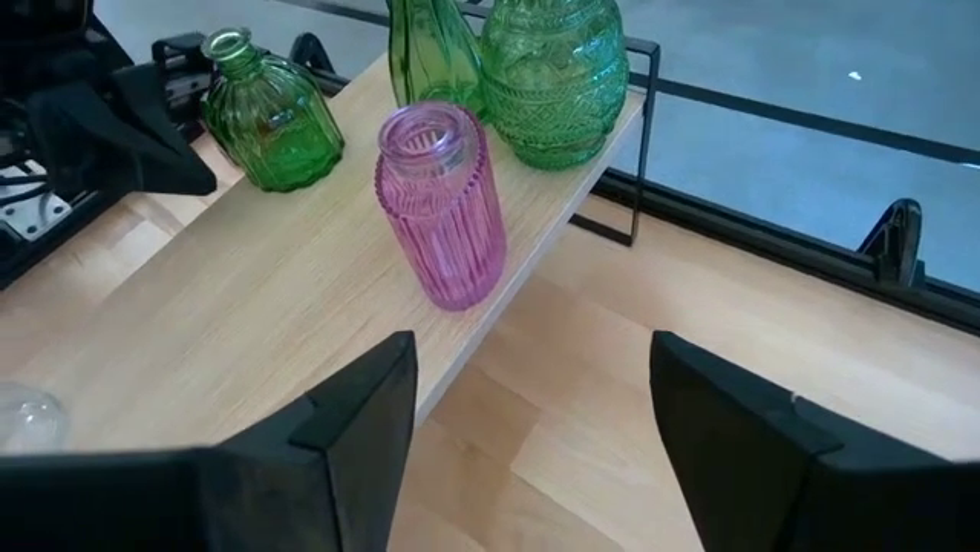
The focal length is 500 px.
Operator: Scanning the photo from the right edge inward, does the green vase at x=270, y=123 show up earlier than the pink ribbed vase at x=434, y=177?
Robot: No
Operator: True or false: from the camera, it is false that the pink ribbed vase at x=434, y=177 is left of the green vase at x=270, y=123?
Robot: True
Operator: If depth keying removed only the more distant of the pink ribbed vase at x=434, y=177 and the green vase at x=270, y=123, would the green vase at x=270, y=123 disappear from the picture?
Robot: Yes
Operator: Does `assert z(the green vase at x=270, y=123) >= z(the pink ribbed vase at x=434, y=177)` pass, with z the distance along the camera's optical axis?
Robot: Yes
